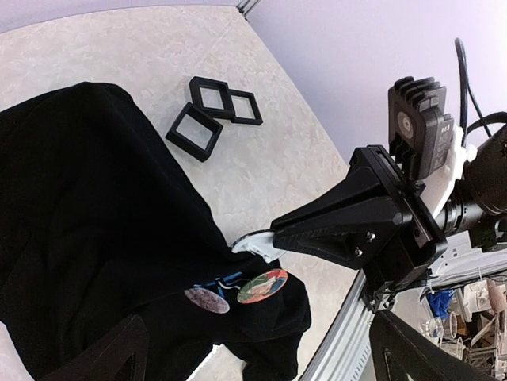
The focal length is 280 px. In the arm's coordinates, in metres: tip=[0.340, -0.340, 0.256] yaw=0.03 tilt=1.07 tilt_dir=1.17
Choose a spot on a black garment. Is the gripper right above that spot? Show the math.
Black garment: pixel (108, 230)
Where the gripper would land: (121, 317)
Offset right in the image ≈ -0.030 m
Offset up in the image ≈ 0.092 m
Image right, in the arm's axes = (cos(yaw), sin(yaw)) = (cos(0.03), sin(0.03)) = (1.000, 0.030)
Image up, in the arm's axes = (-sin(yaw), cos(yaw)) = (-0.030, 1.000)
Move = offset right · image right + offset up · image up = -0.030 · (1.000, 0.030) + 0.092 · (-0.030, 1.000) = (-0.033, 0.091) m
Target = tip + move = (0.340, -0.340) + (-0.033, 0.091) = (0.307, -0.249) m
Distance to move = √((-0.033)² + 0.091²) = 0.097 m
Lined up (within 0.02 m)? 0.097 ≥ 0.02, so no
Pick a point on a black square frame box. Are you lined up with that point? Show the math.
Black square frame box: pixel (201, 154)
Where the gripper would land: (121, 317)
Offset right in the image ≈ 0.074 m
Offset up in the image ≈ 0.233 m
Image right, in the arm's axes = (cos(yaw), sin(yaw)) = (cos(0.03), sin(0.03)) = (1.000, 0.030)
Image up, in the arm's axes = (-sin(yaw), cos(yaw)) = (-0.030, 1.000)
Move = offset right · image right + offset up · image up = 0.074 · (1.000, 0.030) + 0.233 · (-0.030, 1.000) = (0.067, 0.235) m
Target = tip + move = (0.340, -0.340) + (0.067, 0.235) = (0.407, -0.105) m
Distance to move = √(0.067² + 0.235²) = 0.244 m
Lined up (within 0.02 m)? 0.244 ≥ 0.02, so no
